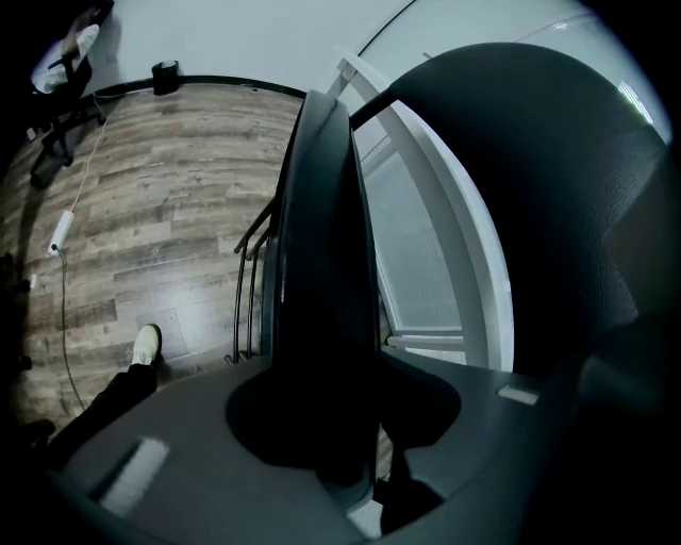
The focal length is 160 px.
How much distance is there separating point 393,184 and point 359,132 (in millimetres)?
531

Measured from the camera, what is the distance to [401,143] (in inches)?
9.90

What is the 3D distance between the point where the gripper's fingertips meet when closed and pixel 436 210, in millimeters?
254

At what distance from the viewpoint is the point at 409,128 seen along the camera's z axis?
0.717 ft

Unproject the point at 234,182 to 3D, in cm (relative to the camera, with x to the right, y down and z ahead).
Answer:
(-57.0, -47.9, 72.6)

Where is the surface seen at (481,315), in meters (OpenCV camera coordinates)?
(0.219, 0.071, 0.193)

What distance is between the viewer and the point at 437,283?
80.0cm

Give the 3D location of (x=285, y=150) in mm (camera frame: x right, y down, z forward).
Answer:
(-378, -852, 961)

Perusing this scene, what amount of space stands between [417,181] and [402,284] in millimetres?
820

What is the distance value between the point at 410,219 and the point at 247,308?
3.172 ft

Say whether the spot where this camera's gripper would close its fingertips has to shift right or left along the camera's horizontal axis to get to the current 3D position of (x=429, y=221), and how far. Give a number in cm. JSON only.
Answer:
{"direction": "right", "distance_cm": 47.5}

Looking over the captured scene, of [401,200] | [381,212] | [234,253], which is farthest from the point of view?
[381,212]

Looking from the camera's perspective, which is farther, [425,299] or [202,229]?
[425,299]

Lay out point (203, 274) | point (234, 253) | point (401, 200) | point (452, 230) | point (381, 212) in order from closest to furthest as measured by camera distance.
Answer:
point (452, 230) < point (203, 274) < point (234, 253) < point (401, 200) < point (381, 212)

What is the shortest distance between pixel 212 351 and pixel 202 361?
0.060 m

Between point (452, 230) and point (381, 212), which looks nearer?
point (452, 230)

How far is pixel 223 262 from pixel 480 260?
85.1cm

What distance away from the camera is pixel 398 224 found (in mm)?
931

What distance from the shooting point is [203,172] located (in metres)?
0.633

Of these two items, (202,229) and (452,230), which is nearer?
(452,230)

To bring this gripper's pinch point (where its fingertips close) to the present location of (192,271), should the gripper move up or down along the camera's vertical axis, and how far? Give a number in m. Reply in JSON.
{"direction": "up", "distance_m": 0.044}

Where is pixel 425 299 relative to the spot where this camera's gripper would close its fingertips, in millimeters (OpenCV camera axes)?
(506, 125, 768)

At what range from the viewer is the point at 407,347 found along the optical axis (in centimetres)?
94.4

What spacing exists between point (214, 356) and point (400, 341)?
3.393 feet

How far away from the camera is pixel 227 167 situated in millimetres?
713

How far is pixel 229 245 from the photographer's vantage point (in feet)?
2.176

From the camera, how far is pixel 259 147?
84.9 cm
